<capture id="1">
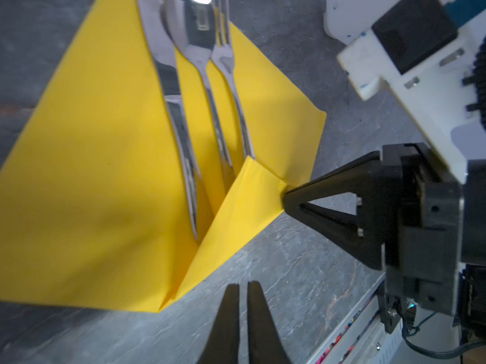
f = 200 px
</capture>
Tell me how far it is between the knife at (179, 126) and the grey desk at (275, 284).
Estimated: 15.0 centimeters.
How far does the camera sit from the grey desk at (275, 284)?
The grey desk at (275, 284) sits about 18.7 centimeters away.
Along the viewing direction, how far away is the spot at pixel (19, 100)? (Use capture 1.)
Maybe 9.4 centimeters.
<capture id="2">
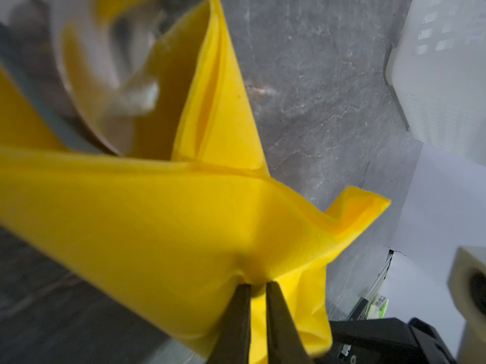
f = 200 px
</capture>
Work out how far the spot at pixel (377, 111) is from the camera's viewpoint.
It's roughly 17.7 centimeters from the lens.
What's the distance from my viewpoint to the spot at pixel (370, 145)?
Close to 18.6 centimeters.
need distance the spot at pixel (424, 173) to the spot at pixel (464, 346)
My estimate is 44.6 centimeters.
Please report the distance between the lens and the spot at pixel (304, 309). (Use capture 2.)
Around 11.3 centimeters.
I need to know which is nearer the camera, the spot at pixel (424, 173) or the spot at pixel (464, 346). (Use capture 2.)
It's the spot at pixel (464, 346).
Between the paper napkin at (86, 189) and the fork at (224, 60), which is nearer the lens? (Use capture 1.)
The paper napkin, I think.
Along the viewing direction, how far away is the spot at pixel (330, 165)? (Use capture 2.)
Around 14.2 centimeters.
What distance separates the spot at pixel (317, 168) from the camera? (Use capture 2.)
The depth is 13.0 centimeters.
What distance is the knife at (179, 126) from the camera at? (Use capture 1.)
That's 13.3 centimeters.
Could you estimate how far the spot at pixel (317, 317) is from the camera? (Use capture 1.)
It's about 22.2 centimeters away.
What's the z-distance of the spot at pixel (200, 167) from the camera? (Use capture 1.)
I'd estimate 14.3 centimeters.
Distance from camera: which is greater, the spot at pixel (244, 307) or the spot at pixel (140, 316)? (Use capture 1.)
That would be the spot at pixel (244, 307).
